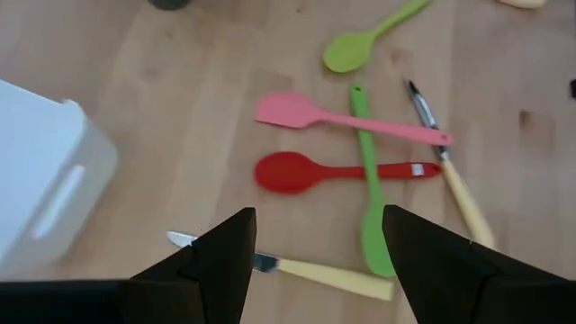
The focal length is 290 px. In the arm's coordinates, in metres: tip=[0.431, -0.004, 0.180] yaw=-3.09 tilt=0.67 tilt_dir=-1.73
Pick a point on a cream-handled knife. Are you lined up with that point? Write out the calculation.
Cream-handled knife: pixel (306, 269)
Spot straight below the gripper: (271, 240)
Gap right in the image ≈ 0.032 m
Gap up in the image ≈ -0.026 m
Image right, in the arm's axes = (cos(yaw), sin(yaw)) = (cos(-3.09), sin(-3.09)) = (-0.999, -0.052)
Image up, in the arm's axes = (-sin(yaw), cos(yaw)) = (0.052, -0.999)
Move = gap right * image right + gap up * image up = 0.032 * (-0.999, -0.052) + (-0.026) * (0.052, -0.999) = (-0.033, 0.024) m
New position = tip + move = (0.431, -0.004) + (-0.033, 0.024) = (0.398, 0.020) m
Distance to move = sqrt((-0.033)^2 + 0.024^2) = 0.041 m
Lined up (within 0.02 m)? 0.041 >= 0.02, so no
